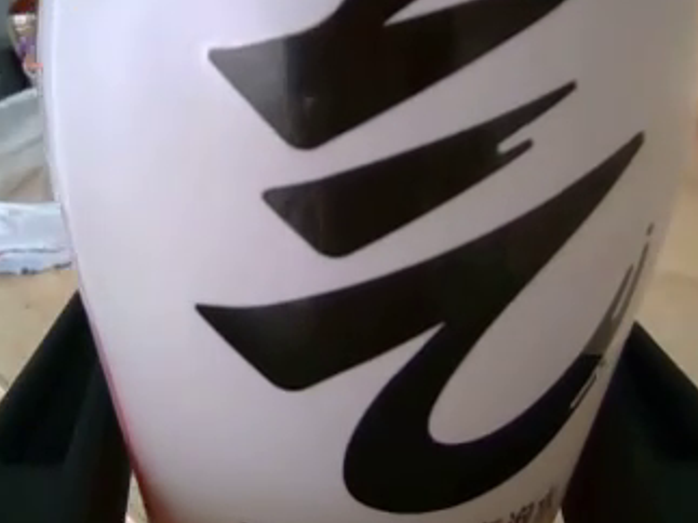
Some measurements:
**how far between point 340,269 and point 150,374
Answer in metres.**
approximately 0.025 m

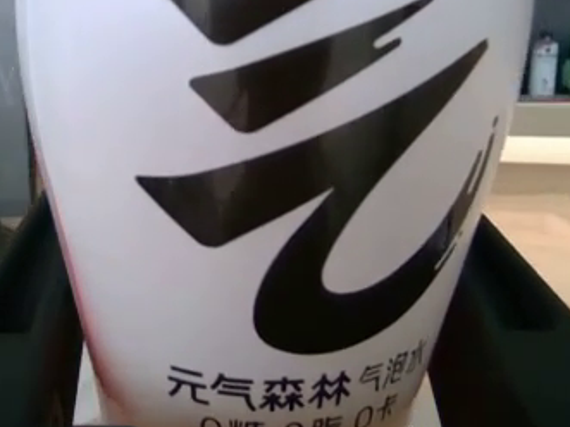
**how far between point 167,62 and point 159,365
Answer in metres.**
approximately 0.042 m

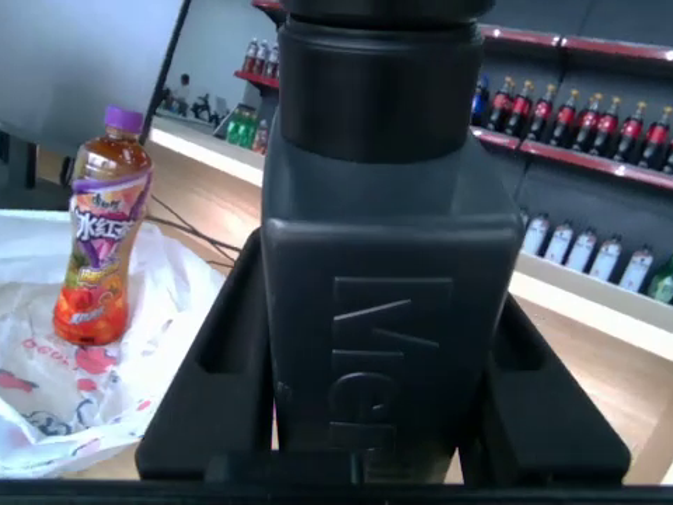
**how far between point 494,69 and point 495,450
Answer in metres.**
approximately 2.130 m

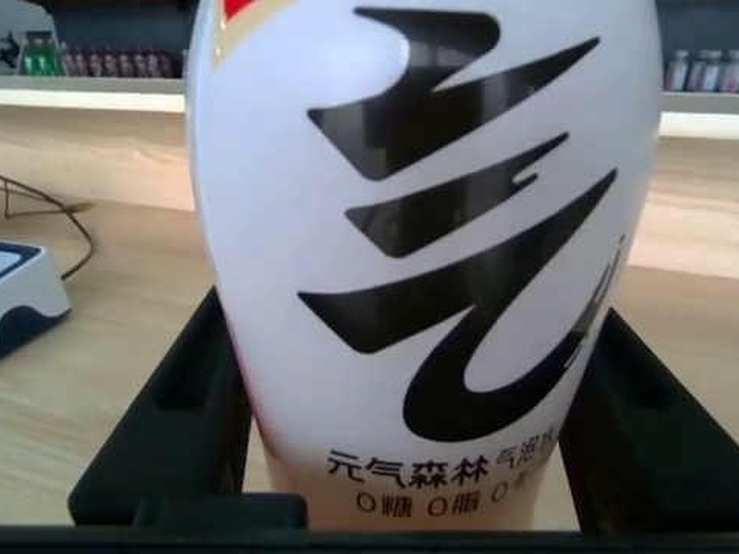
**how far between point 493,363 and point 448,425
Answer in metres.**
approximately 0.012 m

